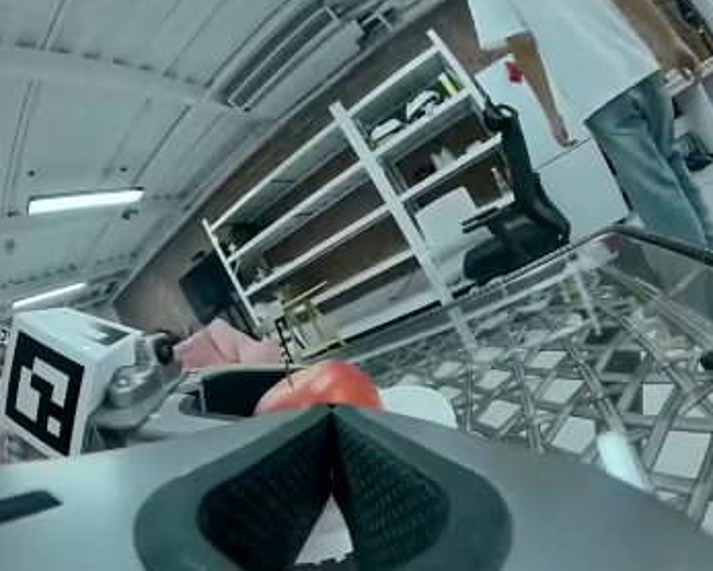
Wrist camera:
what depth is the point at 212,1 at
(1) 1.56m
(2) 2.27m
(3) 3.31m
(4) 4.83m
(1) 1.56m
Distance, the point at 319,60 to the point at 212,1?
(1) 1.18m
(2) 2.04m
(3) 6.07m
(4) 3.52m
(1) 1.18m
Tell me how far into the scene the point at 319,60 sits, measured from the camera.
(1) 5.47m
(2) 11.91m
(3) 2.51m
(3) 2.51m
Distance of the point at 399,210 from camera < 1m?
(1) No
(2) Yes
(1) No
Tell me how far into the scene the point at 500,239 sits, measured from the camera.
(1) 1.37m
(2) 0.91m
(1) 1.37m
